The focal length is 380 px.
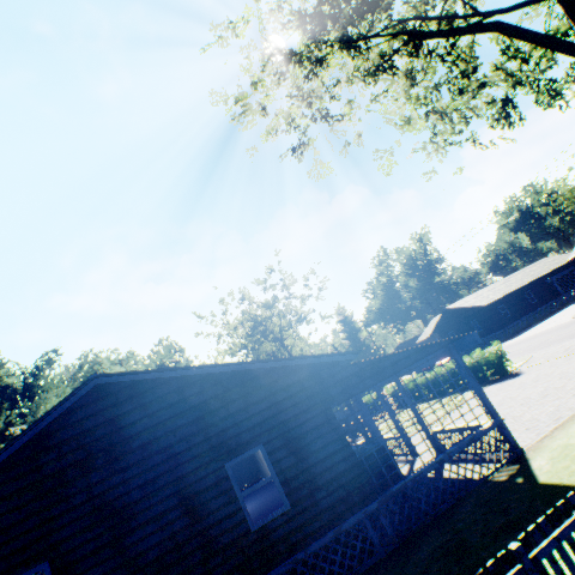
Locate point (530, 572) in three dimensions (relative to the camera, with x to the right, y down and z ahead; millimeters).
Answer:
(2870, 3381, 4632)

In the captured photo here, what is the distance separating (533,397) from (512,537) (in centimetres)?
1031

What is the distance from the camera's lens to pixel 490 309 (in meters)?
48.2

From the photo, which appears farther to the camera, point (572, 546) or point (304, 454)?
point (304, 454)

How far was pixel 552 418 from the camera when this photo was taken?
40.8ft

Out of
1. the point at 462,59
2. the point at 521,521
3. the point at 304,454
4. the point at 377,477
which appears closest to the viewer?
the point at 521,521

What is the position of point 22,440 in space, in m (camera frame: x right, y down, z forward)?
(-5.78, 3.33, 8.25)

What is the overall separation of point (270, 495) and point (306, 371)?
11.2 metres

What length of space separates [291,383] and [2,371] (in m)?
46.6

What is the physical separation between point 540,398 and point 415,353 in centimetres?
797

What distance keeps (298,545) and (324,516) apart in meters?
0.85

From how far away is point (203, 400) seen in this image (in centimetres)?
983

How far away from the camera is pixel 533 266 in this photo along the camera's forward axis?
188ft

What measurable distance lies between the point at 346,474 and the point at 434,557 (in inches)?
97.2

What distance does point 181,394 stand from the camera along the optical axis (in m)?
9.79

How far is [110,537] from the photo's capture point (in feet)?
27.2

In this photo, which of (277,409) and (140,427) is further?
(277,409)

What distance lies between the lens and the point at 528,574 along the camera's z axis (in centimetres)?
462

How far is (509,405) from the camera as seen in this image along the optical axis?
54.4 ft

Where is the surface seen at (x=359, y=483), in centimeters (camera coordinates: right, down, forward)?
(182, 498, 980)

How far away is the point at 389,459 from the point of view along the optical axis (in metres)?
10.7

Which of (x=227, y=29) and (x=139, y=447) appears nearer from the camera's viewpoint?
(x=139, y=447)

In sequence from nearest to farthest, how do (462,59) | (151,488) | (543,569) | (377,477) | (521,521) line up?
(543,569) → (521,521) → (151,488) → (377,477) → (462,59)
